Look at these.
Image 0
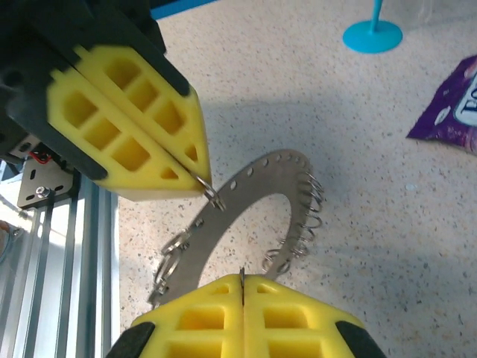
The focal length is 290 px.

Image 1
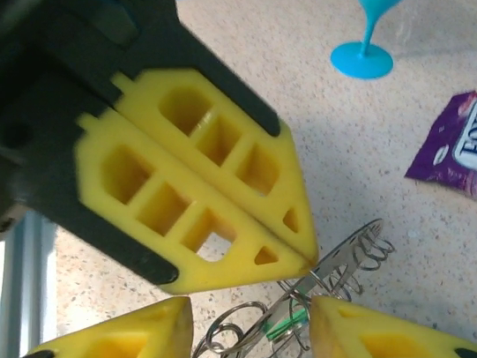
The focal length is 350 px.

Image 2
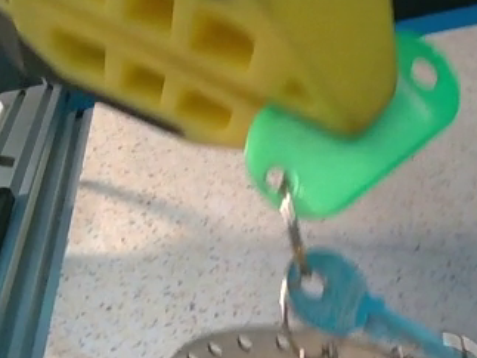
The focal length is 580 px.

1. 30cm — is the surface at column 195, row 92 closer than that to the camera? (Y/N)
Y
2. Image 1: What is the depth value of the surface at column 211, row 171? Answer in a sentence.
From the look of it, the surface at column 211, row 171 is 8.1cm from the camera.
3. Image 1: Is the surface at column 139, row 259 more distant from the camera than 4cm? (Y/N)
Y
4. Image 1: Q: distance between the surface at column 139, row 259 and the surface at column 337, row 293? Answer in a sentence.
The Euclidean distance from the surface at column 139, row 259 to the surface at column 337, row 293 measures 20.6cm.
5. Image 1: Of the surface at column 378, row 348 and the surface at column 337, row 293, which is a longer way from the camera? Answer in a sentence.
Comparing the surface at column 337, row 293 and the surface at column 378, row 348, the more distant object is the surface at column 337, row 293.
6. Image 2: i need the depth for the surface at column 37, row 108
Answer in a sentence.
From the lens, the surface at column 37, row 108 is about 62.6cm away.
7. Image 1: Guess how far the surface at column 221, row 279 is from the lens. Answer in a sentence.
The camera is separated from the surface at column 221, row 279 by 7.9cm.
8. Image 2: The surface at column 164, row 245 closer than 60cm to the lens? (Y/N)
Y
